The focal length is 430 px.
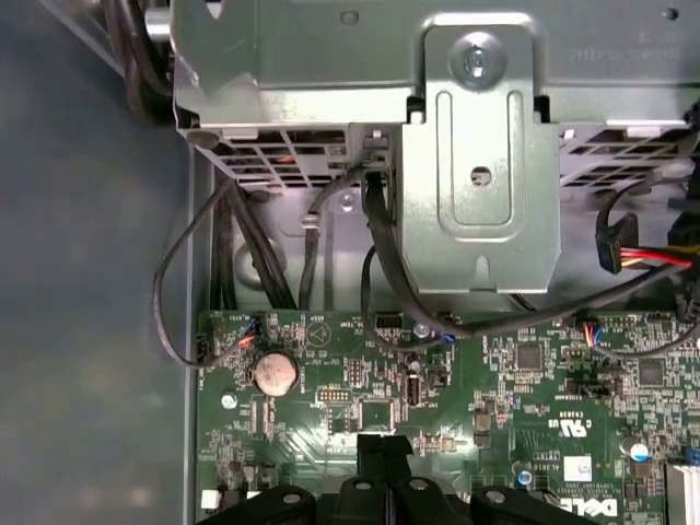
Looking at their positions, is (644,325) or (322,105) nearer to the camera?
(322,105)

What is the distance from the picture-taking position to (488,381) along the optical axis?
0.687 ft

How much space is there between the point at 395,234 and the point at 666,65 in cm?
9.9

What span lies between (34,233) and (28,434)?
51 millimetres

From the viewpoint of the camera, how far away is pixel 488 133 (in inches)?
5.23

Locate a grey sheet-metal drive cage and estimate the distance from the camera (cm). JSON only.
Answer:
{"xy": [470, 164], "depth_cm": 13.3}

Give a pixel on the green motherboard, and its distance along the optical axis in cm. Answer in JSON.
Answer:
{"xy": [525, 373], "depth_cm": 20.9}

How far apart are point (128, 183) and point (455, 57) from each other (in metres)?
0.121

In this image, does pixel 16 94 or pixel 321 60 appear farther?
pixel 321 60

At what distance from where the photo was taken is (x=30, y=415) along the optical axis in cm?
10.7

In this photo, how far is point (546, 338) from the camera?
0.210 meters

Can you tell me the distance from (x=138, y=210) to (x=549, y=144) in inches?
5.75

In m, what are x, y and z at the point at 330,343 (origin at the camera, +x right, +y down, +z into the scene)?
(-0.009, 0.037, 0.213)

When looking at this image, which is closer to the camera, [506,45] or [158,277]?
[506,45]

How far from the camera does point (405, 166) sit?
13.3cm

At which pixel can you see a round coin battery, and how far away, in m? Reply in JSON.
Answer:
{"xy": [275, 373], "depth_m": 0.206}

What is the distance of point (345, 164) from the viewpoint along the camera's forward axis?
0.181 m

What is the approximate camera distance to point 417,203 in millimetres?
132

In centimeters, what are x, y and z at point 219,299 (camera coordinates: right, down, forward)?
(-6.9, 1.6, 22.7)

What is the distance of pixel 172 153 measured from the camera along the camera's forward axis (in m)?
0.192
